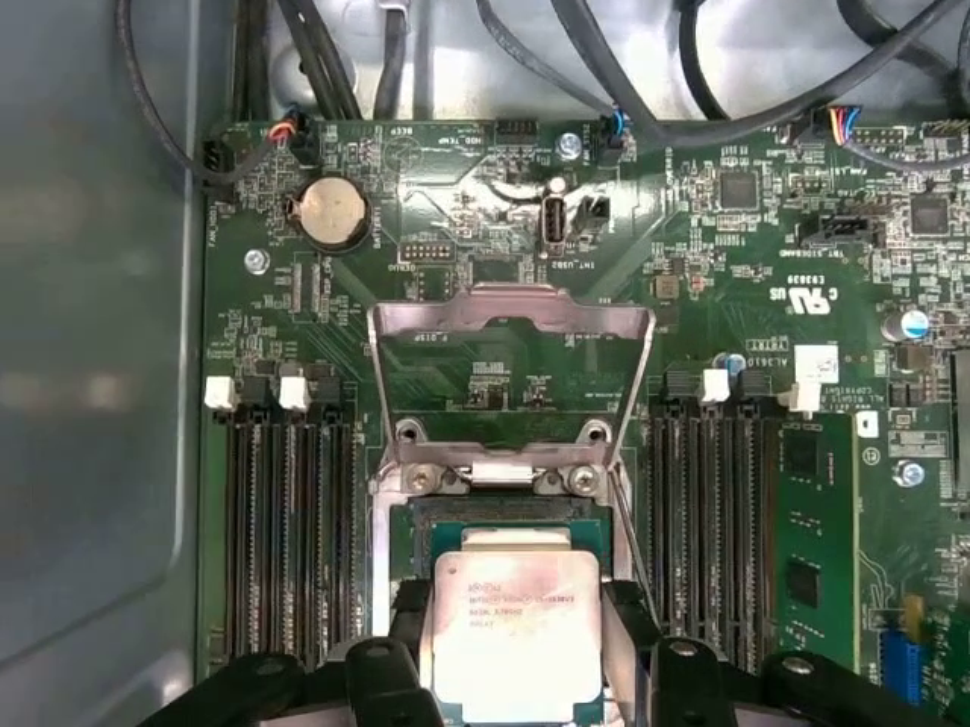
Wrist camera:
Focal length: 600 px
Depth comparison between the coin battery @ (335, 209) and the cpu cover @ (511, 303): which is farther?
The coin battery

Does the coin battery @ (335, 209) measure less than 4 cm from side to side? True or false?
True

